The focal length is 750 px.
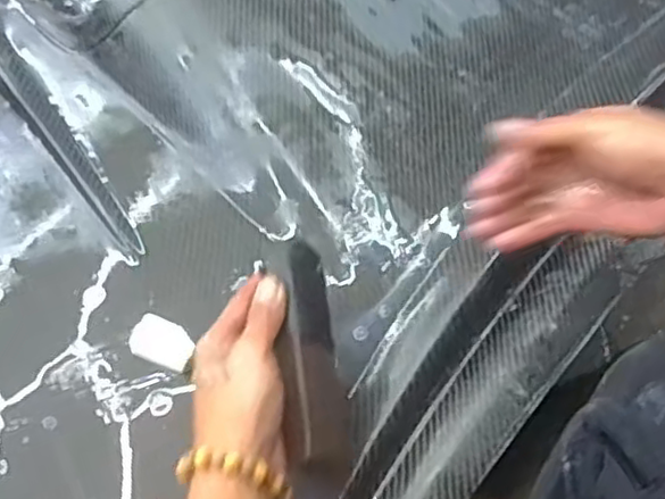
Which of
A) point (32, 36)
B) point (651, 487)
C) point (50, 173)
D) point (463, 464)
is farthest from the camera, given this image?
point (32, 36)

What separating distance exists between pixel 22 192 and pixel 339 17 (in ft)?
1.060

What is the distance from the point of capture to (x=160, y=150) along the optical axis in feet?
2.181

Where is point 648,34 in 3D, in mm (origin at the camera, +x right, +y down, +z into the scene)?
(306, -208, 721)

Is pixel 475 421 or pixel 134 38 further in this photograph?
pixel 134 38

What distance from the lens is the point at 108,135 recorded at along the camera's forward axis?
67.3 cm

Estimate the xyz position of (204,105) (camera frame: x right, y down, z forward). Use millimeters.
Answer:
(-115, -130, 686)

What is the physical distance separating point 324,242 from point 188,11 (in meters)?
0.264

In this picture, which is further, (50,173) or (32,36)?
(32,36)

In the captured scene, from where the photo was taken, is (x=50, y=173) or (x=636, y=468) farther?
(x=50, y=173)

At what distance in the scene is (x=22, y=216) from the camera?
0.652 metres

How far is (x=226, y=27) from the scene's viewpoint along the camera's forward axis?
2.290 feet

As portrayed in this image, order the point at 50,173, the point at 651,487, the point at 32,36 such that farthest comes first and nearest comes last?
the point at 32,36 > the point at 50,173 > the point at 651,487

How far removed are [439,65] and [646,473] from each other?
41.8 cm

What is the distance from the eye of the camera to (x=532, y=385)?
0.558 metres

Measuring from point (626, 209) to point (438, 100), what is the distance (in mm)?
266

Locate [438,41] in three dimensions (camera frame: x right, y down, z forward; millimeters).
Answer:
(99, -193, 700)

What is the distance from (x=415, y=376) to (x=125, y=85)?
0.376 m

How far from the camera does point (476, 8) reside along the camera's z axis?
28.34 inches

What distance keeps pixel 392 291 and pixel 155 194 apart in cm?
22.1

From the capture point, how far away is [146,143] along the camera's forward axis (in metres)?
0.667

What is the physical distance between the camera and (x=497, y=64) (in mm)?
698

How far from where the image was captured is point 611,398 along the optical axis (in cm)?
42.7
